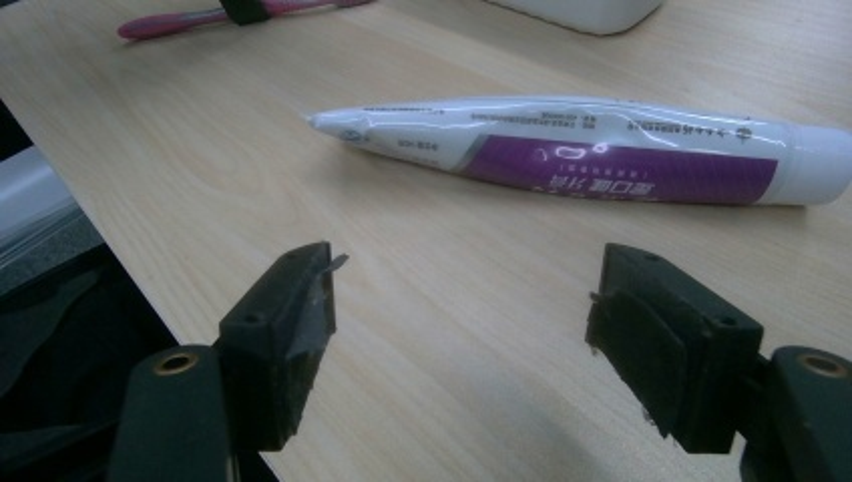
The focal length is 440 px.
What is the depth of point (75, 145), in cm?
24.5
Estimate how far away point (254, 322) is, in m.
0.068
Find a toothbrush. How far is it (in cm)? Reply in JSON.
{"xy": [155, 25], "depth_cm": 30.2}
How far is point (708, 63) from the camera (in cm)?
21.8
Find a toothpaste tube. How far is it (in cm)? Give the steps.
Pixel: (569, 145)
Endpoints: (578, 195), (583, 99)
Size in the image = sqrt((583 - 578)^2 + (195 - 99)^2) = 96 px
Actual size ≈ 3.6 cm
Depth = focal length * actual size / size in the image = 440 * 3.6 / 96 = 16.5 cm
